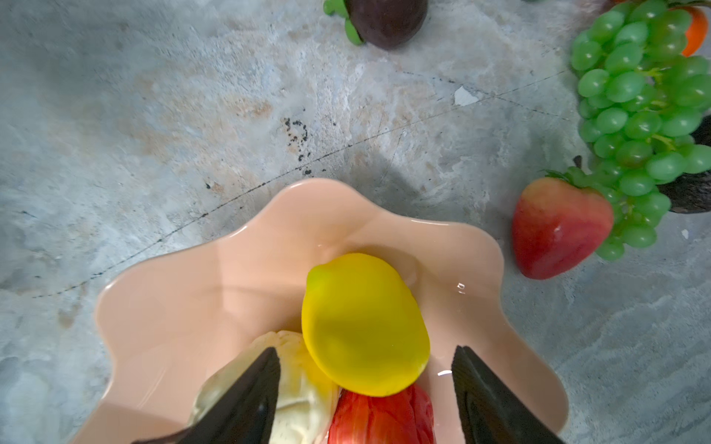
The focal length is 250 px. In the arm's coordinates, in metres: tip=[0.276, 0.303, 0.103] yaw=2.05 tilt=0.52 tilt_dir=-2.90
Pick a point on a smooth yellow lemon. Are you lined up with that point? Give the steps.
Smooth yellow lemon: at (363, 326)
Going straight down, the gripper lands at: (356, 336)
Error right in the picture ≈ 0.003 m
Error up in the picture ≈ 0.004 m
Picture right, in the arm's axes = (cos(yaw), sin(yaw)) = (cos(2.05), sin(2.05)) = (-0.461, 0.887)
Picture up, in the arm's axes = (-sin(yaw), cos(yaw)) = (-0.887, -0.461)
Move = error right × picture right + error up × picture up = 0.003 × (-0.461, 0.887) + 0.004 × (-0.887, -0.461) = (-0.005, 0.001) m
Goal = tip + move = (0.276, 0.303) + (-0.005, 0.001) = (0.271, 0.304) m
Length of the move = √((-0.005)² + 0.001²) = 0.005 m
Lined up (within 0.02 m)? 0.005 < 0.02, so yes
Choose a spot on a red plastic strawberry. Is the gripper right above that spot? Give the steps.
Red plastic strawberry: at (557, 226)
Going straight down, the gripper lands at: (356, 336)
Error right in the picture ≈ 0.138 m
Error up in the picture ≈ 0.047 m
Picture right, in the arm's axes = (cos(yaw), sin(yaw)) = (cos(2.05), sin(2.05)) = (-0.461, 0.887)
Picture up, in the arm's axes = (-sin(yaw), cos(yaw)) = (-0.887, -0.461)
Move = error right × picture right + error up × picture up = 0.138 × (-0.461, 0.887) + 0.047 × (-0.887, -0.461) = (-0.105, 0.101) m
Goal = tip + move = (0.276, 0.303) + (-0.105, 0.101) = (0.171, 0.404) m
Length of the move = √((-0.105)² + 0.101²) = 0.146 m
Lined up (within 0.02 m)? 0.146 ≥ 0.02, so no
